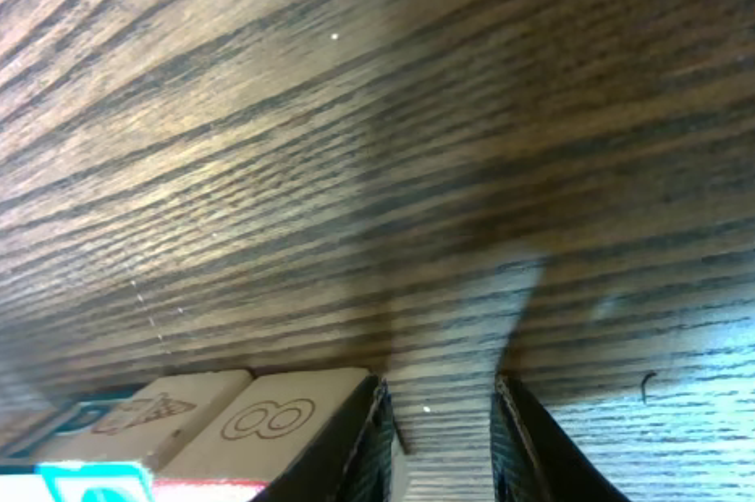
Question: How far left or right should I steer the arm to line up with the cream-faced block seen at (251, 443)? (Unit: inches)
Answer: left 1.3in

